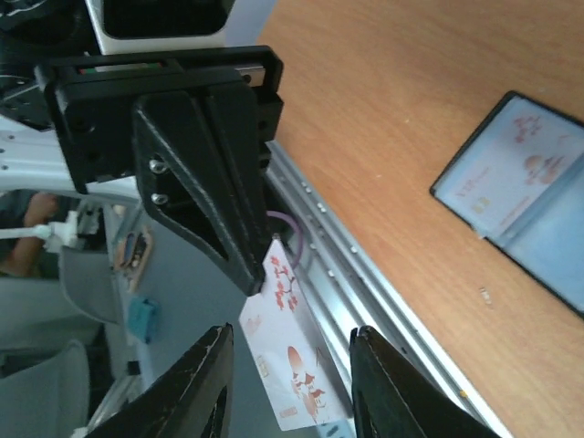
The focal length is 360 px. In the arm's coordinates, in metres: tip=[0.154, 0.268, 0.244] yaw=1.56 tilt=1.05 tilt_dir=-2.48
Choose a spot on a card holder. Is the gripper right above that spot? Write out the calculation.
Card holder: pixel (512, 182)
Spot straight below the gripper: (539, 332)
Offset right in the image: about 0.004 m
Offset up in the image: about 0.108 m
Image right, in the arm's axes = (cos(yaw), sin(yaw)) = (cos(1.56), sin(1.56)) = (0.011, 1.000)
Image up, in the arm's axes = (-sin(yaw), cos(yaw)) = (-1.000, 0.011)
Move = offset right * image right + offset up * image up = 0.004 * (0.011, 1.000) + 0.108 * (-1.000, 0.011) = (-0.108, 0.005) m
New position = tip + move = (0.154, 0.268) + (-0.108, 0.005) = (0.046, 0.273) m
Distance to move = sqrt((-0.108)^2 + 0.005^2) = 0.108 m
Lined up (within 0.02 m)? 0.108 >= 0.02, so no
